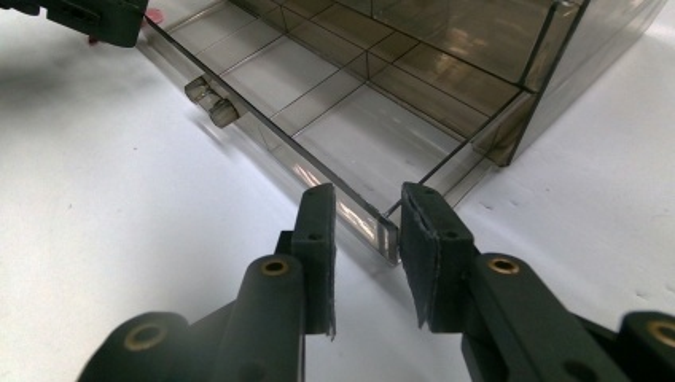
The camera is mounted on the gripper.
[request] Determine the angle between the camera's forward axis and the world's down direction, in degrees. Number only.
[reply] 35
